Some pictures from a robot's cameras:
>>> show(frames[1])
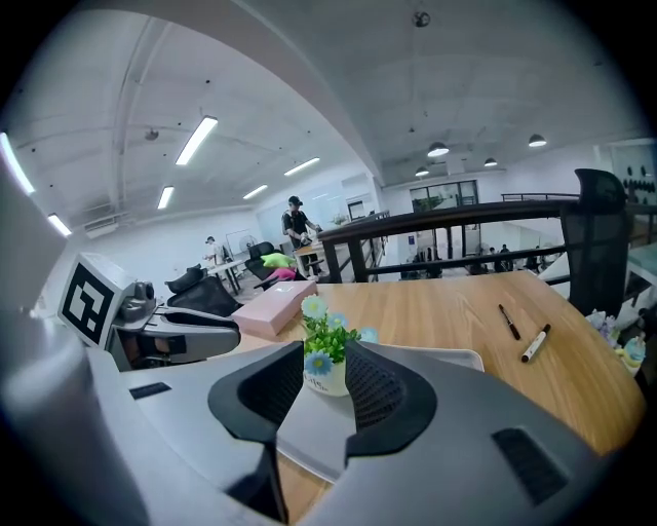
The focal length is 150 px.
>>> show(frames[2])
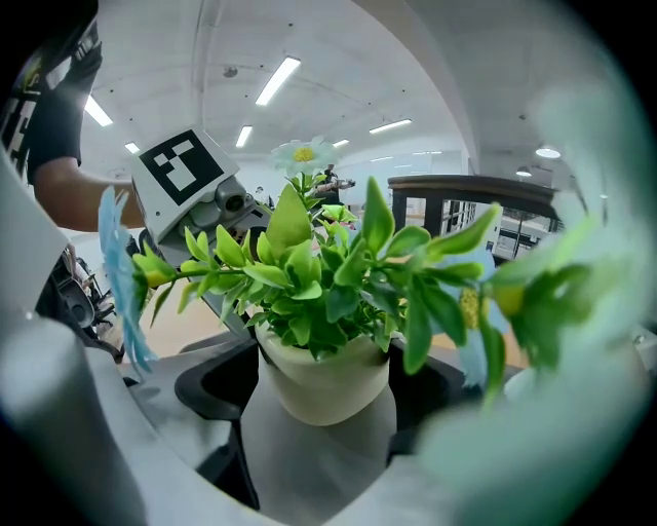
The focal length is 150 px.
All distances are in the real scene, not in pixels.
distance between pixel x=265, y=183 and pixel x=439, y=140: 571 cm
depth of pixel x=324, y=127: 427 cm
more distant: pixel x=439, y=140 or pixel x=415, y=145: Pixel x=415, y=145
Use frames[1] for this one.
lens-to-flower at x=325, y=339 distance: 21 cm
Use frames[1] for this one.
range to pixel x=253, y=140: 308 cm
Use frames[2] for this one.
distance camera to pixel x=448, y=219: 130 cm
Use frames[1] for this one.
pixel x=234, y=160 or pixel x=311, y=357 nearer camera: Pixel x=311, y=357
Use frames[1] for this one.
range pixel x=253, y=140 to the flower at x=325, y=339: 467 cm
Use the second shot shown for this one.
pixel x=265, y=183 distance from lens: 504 cm
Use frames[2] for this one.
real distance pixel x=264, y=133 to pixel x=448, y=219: 595 cm
